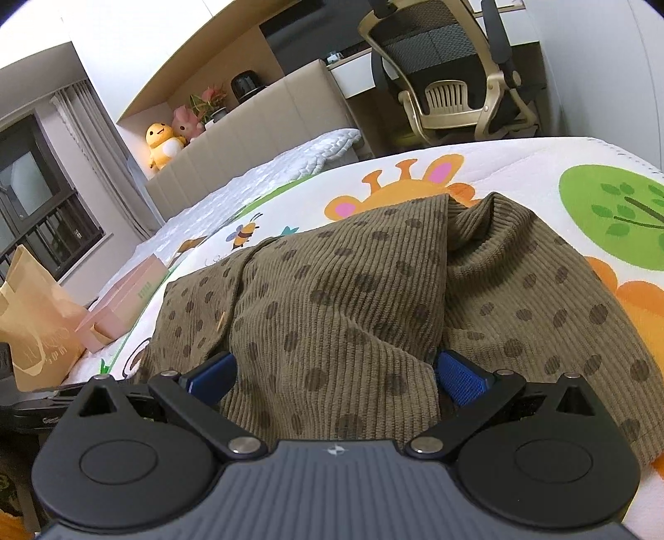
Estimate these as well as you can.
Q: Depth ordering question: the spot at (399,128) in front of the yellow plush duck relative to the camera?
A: Yes.
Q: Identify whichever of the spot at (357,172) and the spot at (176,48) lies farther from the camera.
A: The spot at (176,48).
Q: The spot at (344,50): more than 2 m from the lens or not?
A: No.
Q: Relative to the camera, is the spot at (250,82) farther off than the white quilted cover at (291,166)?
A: Yes.
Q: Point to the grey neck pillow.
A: The camera can't see the grey neck pillow from here.
